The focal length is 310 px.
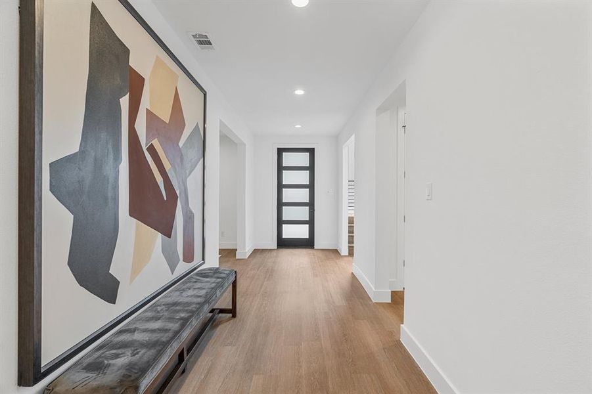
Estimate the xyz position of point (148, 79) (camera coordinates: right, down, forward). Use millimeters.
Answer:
(-973, -775, 2041)

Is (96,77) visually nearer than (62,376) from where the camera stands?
No

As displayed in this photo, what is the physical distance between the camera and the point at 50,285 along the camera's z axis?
1.24 metres

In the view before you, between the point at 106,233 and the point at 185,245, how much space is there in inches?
44.7

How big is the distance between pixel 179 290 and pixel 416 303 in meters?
1.78

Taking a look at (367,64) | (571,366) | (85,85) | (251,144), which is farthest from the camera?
(251,144)

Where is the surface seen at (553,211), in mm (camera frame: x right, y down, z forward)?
(885, 49, 1061)

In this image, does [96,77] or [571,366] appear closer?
[571,366]

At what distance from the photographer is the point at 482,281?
1.47m

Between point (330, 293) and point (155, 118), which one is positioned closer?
point (155, 118)

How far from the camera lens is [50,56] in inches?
48.4

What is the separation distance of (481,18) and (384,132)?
2.04 metres

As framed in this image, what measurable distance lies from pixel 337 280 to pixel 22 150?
401cm

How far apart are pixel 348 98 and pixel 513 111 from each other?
10.4ft

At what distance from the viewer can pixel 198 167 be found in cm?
302

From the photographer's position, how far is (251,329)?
2.81 m

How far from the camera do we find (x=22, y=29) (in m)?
1.14

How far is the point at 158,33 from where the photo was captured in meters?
2.22

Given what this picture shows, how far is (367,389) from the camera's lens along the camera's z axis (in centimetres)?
193

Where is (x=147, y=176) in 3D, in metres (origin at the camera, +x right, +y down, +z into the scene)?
(-0.97, -0.14, 2.02)

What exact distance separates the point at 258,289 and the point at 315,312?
1045 mm

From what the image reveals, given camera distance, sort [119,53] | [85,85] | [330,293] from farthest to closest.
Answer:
1. [330,293]
2. [119,53]
3. [85,85]

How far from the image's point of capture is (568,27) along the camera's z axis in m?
1.01
